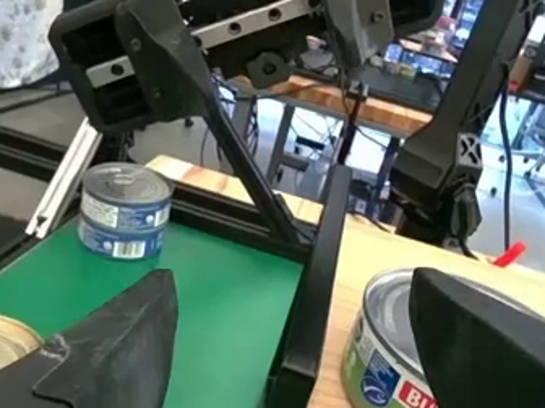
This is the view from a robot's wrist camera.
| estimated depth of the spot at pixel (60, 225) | 52.1cm |
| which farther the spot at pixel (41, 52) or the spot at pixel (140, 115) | The spot at pixel (41, 52) |
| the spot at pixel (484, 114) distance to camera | 52.2cm |
